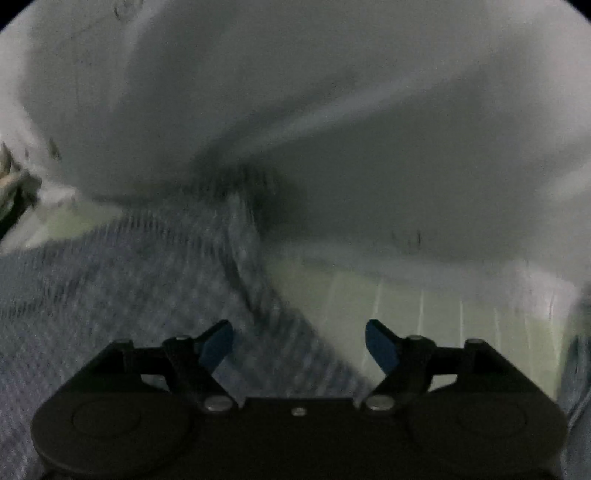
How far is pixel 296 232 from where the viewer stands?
23.6 centimetres

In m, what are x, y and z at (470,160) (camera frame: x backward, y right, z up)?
(-0.133, 0.099, 0.057)

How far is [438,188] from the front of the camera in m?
0.160

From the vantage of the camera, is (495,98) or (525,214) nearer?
(495,98)

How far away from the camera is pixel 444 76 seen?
10.0 centimetres

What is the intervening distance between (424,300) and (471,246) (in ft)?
0.190

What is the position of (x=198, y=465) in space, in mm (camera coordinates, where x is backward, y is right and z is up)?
(-36, -18, -37)

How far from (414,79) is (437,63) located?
0.016m

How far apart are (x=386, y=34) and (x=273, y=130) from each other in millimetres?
93

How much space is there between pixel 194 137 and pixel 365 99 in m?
0.126

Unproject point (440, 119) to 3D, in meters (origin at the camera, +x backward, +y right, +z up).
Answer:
(-0.121, 0.074, 0.074)

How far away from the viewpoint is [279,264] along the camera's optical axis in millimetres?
228

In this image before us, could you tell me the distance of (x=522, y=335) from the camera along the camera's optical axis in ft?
0.556

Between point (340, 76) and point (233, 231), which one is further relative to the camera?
point (233, 231)

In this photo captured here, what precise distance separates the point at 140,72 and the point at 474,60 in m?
0.202

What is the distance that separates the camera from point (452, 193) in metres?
0.158

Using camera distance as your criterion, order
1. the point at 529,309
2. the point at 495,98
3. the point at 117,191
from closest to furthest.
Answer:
the point at 495,98, the point at 529,309, the point at 117,191

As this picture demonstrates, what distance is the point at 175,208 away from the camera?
22.2 cm

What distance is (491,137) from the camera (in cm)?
11.5

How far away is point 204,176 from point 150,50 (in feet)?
0.382

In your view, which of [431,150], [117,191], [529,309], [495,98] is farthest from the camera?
[117,191]

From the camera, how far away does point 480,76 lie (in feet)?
0.298

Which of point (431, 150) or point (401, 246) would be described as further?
point (401, 246)
